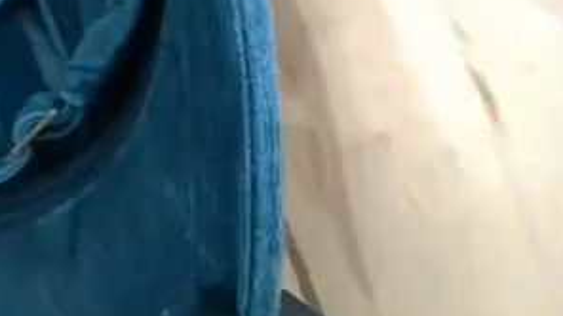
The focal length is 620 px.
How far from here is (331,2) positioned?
16.7 centimetres

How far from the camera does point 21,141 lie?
15.4 cm

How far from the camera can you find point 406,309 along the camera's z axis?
139 millimetres

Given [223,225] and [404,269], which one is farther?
[404,269]

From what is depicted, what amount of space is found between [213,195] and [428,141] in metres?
0.06

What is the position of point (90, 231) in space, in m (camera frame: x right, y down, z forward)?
(-0.046, 0.018, 0.145)

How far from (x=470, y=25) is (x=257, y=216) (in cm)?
8.9

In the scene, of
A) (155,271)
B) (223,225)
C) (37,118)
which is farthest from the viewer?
(37,118)

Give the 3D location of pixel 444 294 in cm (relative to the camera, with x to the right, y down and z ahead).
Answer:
(3.5, 3.0, 13.9)

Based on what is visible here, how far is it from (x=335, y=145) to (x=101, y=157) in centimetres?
5.7

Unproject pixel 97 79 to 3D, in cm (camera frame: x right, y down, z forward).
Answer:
(-4.6, -2.0, 15.2)

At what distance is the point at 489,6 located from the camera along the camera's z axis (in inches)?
6.39

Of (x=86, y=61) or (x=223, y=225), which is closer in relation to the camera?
(x=223, y=225)

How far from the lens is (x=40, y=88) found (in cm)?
16.1

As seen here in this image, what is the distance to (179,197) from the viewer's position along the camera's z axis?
12.8 centimetres

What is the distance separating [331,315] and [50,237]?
0.236 feet

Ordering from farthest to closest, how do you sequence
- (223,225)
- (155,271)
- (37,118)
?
(37,118)
(155,271)
(223,225)

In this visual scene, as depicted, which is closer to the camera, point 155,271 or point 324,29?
point 155,271

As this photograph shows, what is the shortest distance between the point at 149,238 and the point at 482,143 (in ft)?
0.26

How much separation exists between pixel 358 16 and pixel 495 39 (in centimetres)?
3.3

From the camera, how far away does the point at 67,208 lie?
0.15 m

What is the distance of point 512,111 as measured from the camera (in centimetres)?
15.3

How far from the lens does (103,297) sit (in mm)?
139
